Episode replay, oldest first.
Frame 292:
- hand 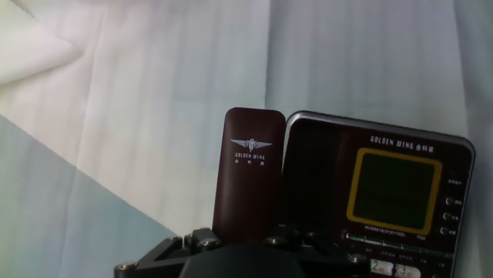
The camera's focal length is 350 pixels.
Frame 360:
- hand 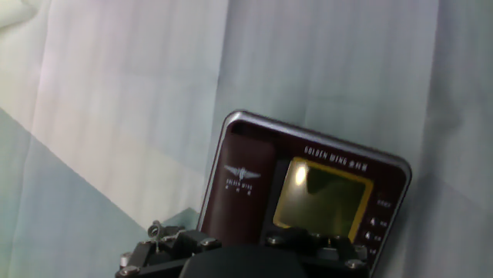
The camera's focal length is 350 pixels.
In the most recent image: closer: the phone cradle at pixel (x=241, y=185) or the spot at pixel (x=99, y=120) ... The phone cradle at pixel (x=241, y=185).
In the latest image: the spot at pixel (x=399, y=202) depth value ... 30.3 centimeters.
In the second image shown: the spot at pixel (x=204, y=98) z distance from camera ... 38.5 centimeters.
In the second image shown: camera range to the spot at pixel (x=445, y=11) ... 36.0 centimeters.
